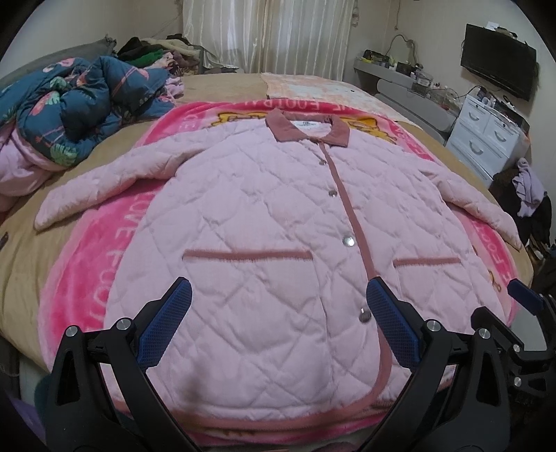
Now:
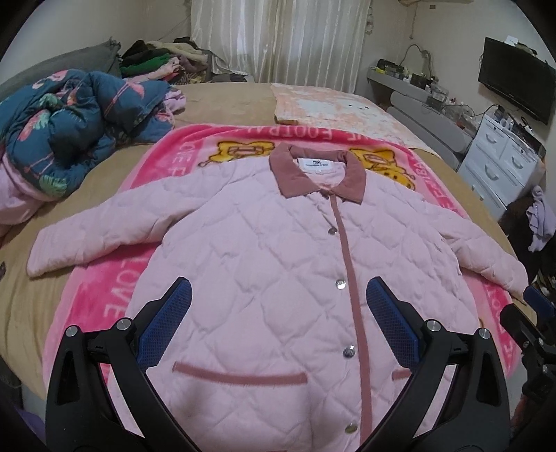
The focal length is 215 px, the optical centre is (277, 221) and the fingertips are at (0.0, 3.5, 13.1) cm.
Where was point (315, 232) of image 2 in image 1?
[307, 162]
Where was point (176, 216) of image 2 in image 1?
[187, 154]
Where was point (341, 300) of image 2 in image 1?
[334, 203]
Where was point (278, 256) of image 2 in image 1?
[277, 175]
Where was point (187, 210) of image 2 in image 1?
[197, 149]
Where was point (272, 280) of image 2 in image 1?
[273, 187]
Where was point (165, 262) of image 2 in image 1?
[179, 182]
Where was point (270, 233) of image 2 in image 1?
[269, 162]
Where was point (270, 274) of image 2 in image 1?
[271, 184]
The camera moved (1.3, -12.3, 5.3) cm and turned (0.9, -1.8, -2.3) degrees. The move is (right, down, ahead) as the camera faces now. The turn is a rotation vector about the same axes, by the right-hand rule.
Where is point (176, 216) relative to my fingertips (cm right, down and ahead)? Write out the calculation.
In image 1: (187, 154)
Lens distortion: too large to triangulate
Depth by eye ≈ 33.2 cm
Right of the camera ≈ -17.1 cm
Down from the camera ≈ -0.9 cm
From the fingertips = (right, down, depth) − fingertips = (-17.1, -0.9, 33.2) − (0.0, 3.5, 13.1) = (-17.1, -4.4, 20.1) cm
Between the fingers? no
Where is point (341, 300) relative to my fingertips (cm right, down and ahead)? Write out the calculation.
In image 1: (334, 203)
Lens distortion: too large to triangulate
Depth by eye ≈ 25.9 cm
Right of the camera ≈ 8.3 cm
Down from the camera ≈ 10.3 cm
From the fingertips = (right, down, depth) − fingertips = (8.3, 10.3, 25.9) − (0.0, 3.5, 13.1) = (8.3, 6.8, 12.8) cm
Between the fingers? no
